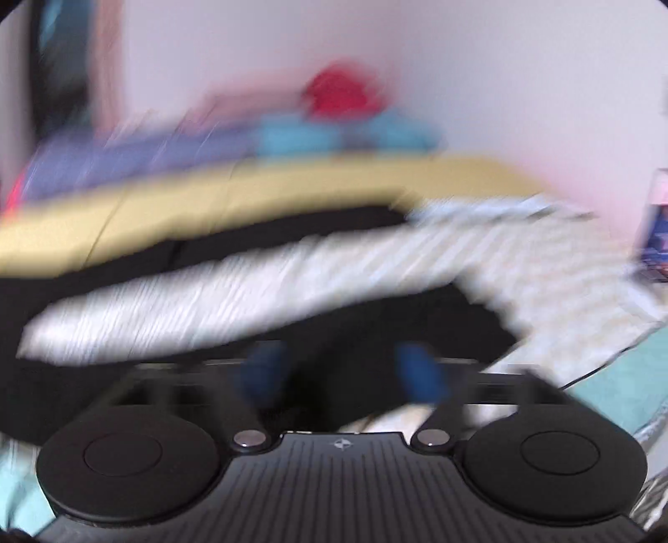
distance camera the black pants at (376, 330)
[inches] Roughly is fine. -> 10
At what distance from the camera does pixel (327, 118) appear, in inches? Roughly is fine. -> 50
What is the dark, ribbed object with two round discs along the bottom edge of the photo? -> It is the gripper that the camera is mounted on.
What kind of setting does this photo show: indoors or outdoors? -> Indoors, in a room with pale walls
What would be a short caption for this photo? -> Gripper facing black clothing laid out flat
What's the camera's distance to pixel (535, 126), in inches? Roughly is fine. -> 25
